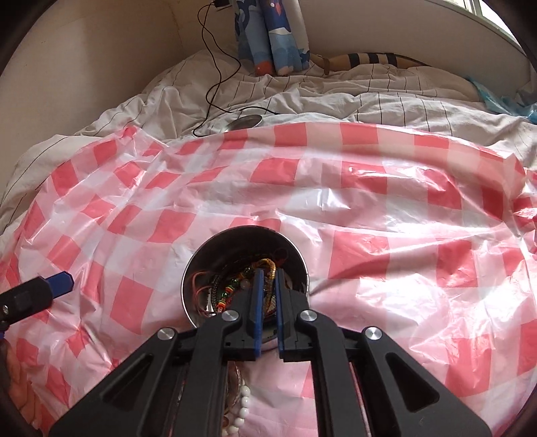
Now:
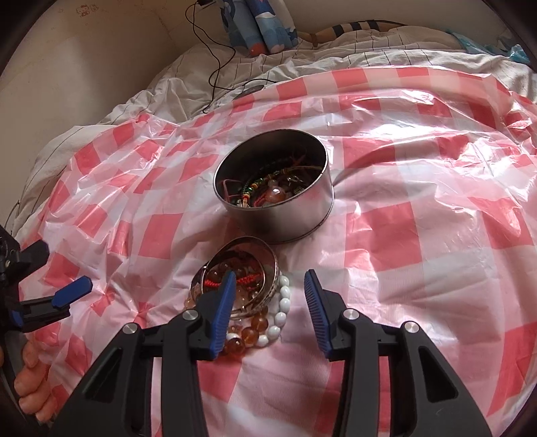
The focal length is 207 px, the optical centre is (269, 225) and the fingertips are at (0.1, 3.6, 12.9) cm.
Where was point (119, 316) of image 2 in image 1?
[95, 364]
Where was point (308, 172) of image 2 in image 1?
[285, 283]
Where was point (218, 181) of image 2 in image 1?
[188, 275]
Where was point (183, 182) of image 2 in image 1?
[156, 244]
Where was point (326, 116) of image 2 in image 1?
[322, 193]
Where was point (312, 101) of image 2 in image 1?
[310, 165]
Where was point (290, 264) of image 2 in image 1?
[253, 378]
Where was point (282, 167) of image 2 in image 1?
[259, 267]
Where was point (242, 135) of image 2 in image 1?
[225, 194]
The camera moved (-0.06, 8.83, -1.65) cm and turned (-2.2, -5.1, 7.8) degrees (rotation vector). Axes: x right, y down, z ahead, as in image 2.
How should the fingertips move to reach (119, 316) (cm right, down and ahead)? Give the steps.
Same point in image 1: (95, 364)
Lens distortion: too large to triangulate
Estimated depth ≈ 18.6 cm
Right of the camera ≈ -18.3 cm
Down from the camera ≈ 11.1 cm
Offset = (right, down, depth) − fingertips = (-18.3, 11.1, 18.6) − (0.1, 3.6, 12.9) = (-18.4, 7.5, 5.7) cm
Between the fingers? no
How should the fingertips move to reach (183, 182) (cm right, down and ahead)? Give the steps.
Same point in image 1: (156, 244)
Lens distortion: too large to triangulate
Estimated depth ≈ 25.3 cm
Right of the camera ≈ -11.3 cm
Down from the camera ≈ -5.8 cm
Offset = (right, down, depth) − fingertips = (-11.3, -5.8, 25.3) − (0.1, 3.6, 12.9) = (-11.4, -9.4, 12.4) cm
Between the fingers? no
